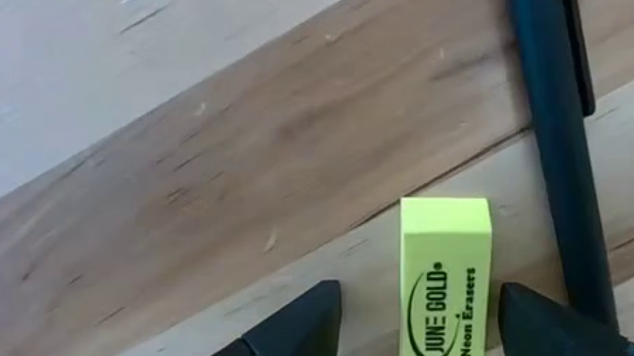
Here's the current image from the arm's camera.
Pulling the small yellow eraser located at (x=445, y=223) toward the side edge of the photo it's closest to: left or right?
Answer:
right
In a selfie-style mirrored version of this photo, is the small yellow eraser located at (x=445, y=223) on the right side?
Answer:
no
